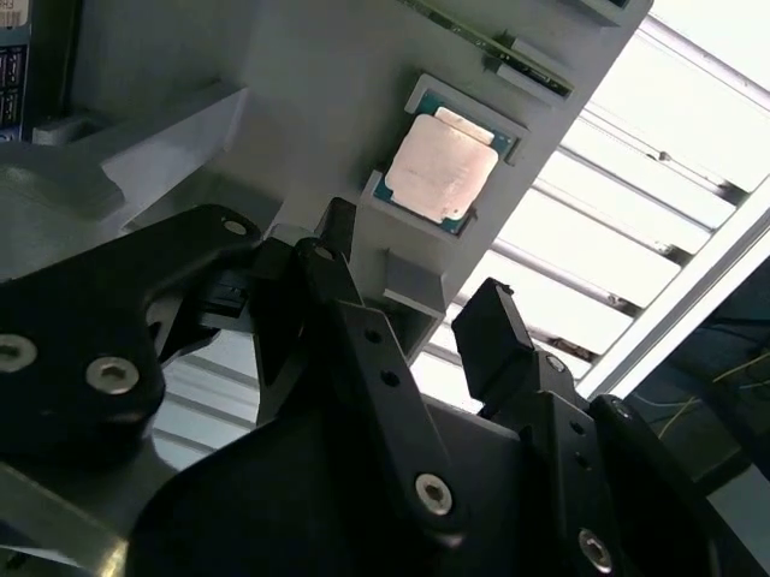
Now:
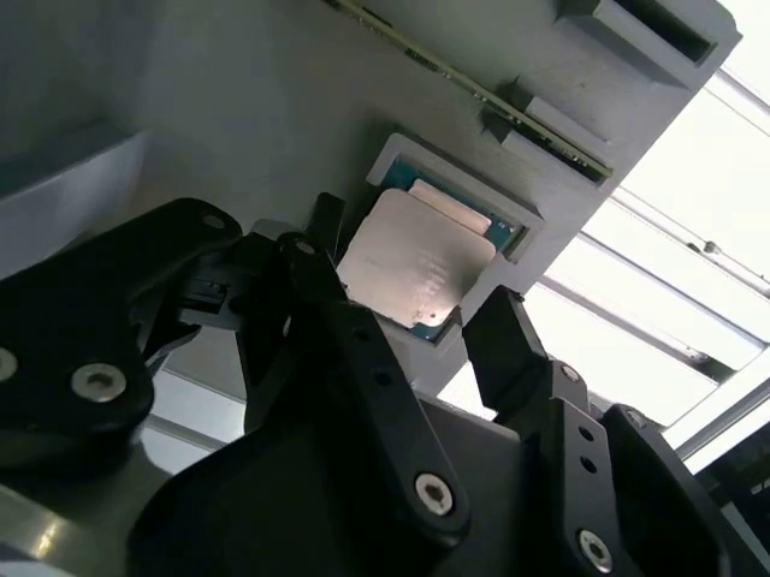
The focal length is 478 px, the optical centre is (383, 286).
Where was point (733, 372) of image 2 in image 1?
[691, 256]
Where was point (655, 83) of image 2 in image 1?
[603, 27]
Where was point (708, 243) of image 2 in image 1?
[661, 153]
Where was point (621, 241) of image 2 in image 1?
[593, 152]
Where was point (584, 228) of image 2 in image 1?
[562, 143]
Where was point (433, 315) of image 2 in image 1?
[456, 210]
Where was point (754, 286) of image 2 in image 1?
[702, 185]
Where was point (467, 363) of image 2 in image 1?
[482, 259]
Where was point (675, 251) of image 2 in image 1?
[639, 159]
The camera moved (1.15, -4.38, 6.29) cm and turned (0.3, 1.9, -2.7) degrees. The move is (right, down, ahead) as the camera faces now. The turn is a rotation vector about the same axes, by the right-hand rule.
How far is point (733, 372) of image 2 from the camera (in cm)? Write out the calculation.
Match in image 1: (691, 256)
Lens distortion: small
With the camera's turn undone = (691, 256) rotated by (-0.3, -1.9, 2.7) degrees = (670, 273)
Parallax in y = 273 - 372 = -99 px
Pixels from centre = 273 - 286 = -13 px
Depth = (focal length * move down - pixels from centre * move ahead) / parallax = (478 * (-4.38) - (-13) * 6.29) / (-99) = (-2093.64 - (-81.77)) / (-99) = -2011.87 / (-99) = 20.3 cm
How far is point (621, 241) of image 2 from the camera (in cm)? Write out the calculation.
Match in image 1: (593, 152)
Lens distortion: small
With the camera's turn undone = (593, 152) rotated by (-0.3, -1.9, 2.7) degrees = (580, 166)
Parallax in y = 166 - 241 = -75 px
Pixels from centre = 166 - 286 = -120 px
Depth = (focal length * move down - pixels from centre * move ahead) / parallax = (478 * (-4.38) - (-120) * 6.29) / (-75) = (-2093.64 - (-754.8)) / (-75) = -1338.84 / (-75) = 17.9 cm
